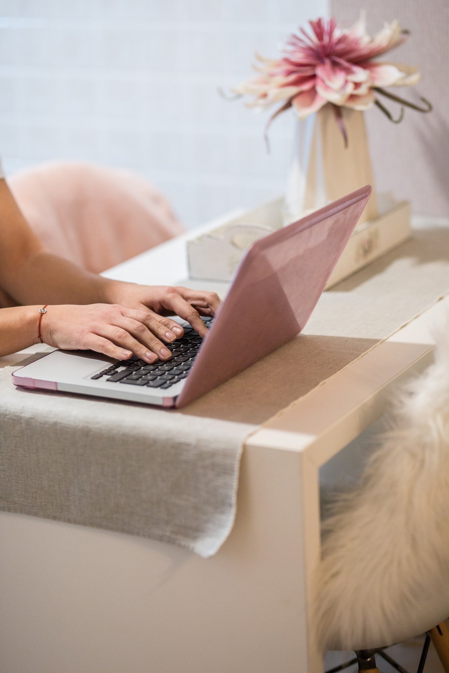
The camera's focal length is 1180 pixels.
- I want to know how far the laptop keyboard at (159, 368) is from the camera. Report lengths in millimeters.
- 1221 mm.
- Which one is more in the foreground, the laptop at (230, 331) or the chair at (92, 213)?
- The laptop.
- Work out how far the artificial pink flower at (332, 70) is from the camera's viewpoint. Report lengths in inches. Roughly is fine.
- 63 in.
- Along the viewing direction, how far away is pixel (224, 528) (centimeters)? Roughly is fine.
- 113 cm.
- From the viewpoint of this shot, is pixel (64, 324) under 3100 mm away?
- Yep.
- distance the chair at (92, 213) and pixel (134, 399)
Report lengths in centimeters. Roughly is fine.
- 118 cm.
